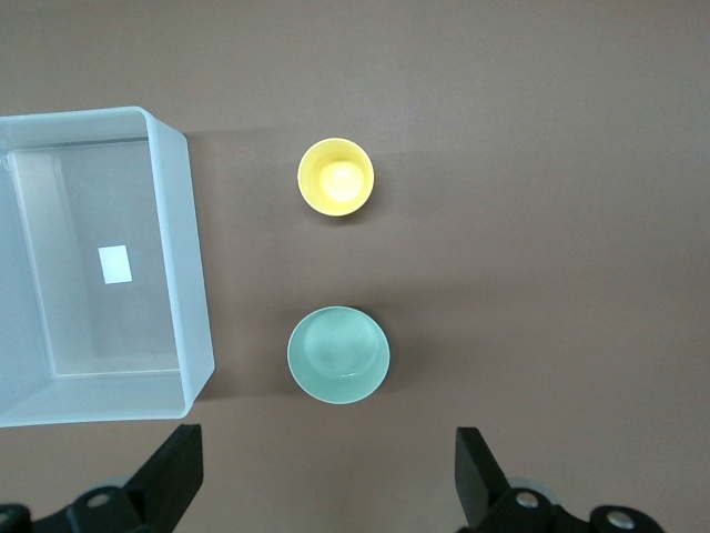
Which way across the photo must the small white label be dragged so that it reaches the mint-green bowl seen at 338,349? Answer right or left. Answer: Right
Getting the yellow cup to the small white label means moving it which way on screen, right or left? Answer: Left
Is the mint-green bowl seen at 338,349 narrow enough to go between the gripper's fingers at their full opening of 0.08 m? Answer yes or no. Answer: No
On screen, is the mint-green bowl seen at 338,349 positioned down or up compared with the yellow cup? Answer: Down
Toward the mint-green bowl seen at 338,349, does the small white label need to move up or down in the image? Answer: Down
